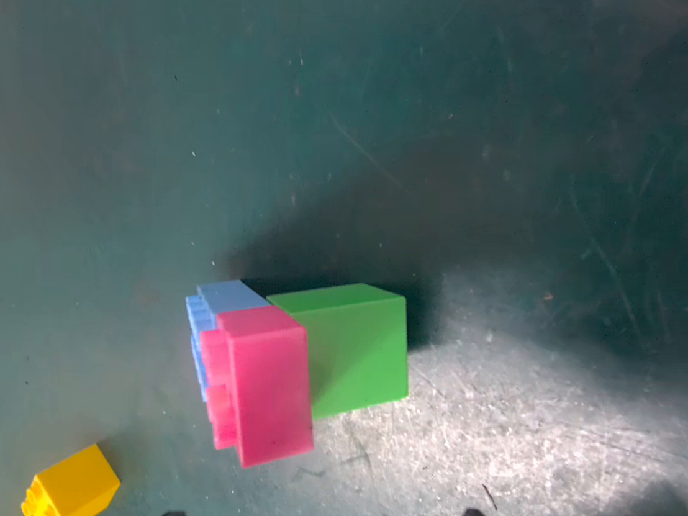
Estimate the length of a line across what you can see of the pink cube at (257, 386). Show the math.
Real size ≈ 2.8 cm
Edge pixels: (207, 392), (308, 380)
Size in the image = √((308 − 207)² + (392 − 380)²) = 102 px
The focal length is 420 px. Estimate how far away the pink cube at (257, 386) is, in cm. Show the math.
Distance from the camera = focal length × real size / size in the image = 420 × 2.8 / 102 = 11.5 cm
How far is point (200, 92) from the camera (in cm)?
19.1
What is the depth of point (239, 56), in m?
0.18
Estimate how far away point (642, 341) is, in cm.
12.1
